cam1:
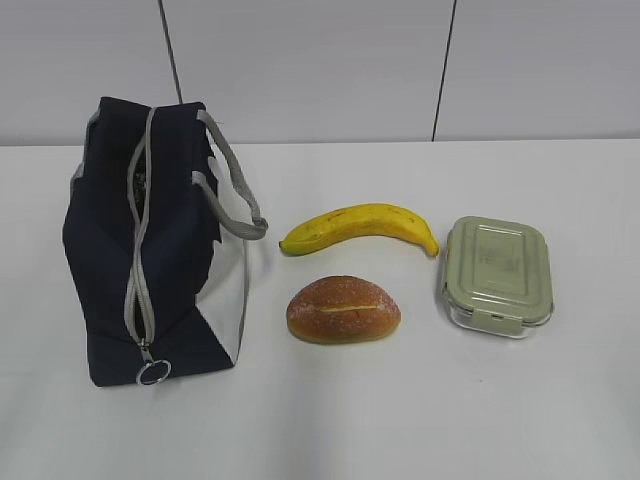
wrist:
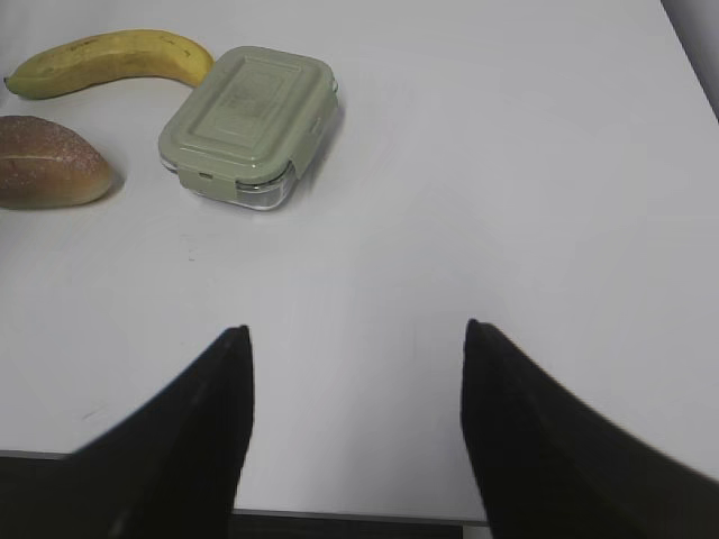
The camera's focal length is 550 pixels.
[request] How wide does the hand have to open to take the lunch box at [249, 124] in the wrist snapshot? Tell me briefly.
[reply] The true width of the lunch box at [249, 124] in the wrist snapshot is 10.8 cm.
